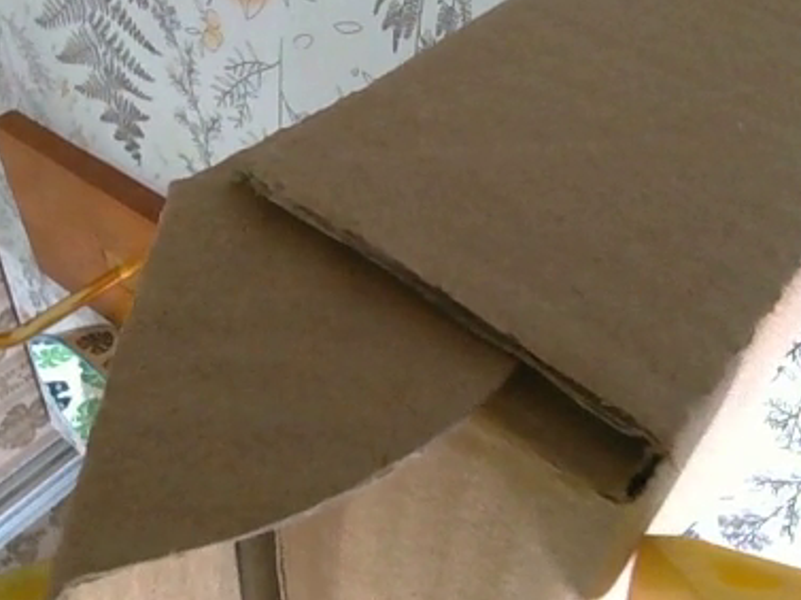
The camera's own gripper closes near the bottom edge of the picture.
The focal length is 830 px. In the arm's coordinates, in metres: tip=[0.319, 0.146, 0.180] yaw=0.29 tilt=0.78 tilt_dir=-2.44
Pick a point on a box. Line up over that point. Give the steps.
Box: at (606, 160)
Spot straight below the gripper: (413, 554)
Offset right in the image ≈ -0.002 m
Offset up in the image ≈ 0.035 m
Image right, in the arm's axes = (cos(yaw), sin(yaw)) = (cos(0.29), sin(0.29)) = (0.958, 0.286)
Image up, in the arm's axes = (-sin(yaw), cos(yaw)) = (-0.286, 0.958)
Move = offset right × image right + offset up × image up = -0.002 × (0.958, 0.286) + 0.035 × (-0.286, 0.958) = (-0.012, 0.033) m
New position = tip + move = (0.319, 0.146) + (-0.012, 0.033) = (0.307, 0.179) m
Distance to move = √((-0.012)² + 0.033²) = 0.035 m
Lined up before moving (within 0.02 m)? 0.035 ≥ 0.02, so no
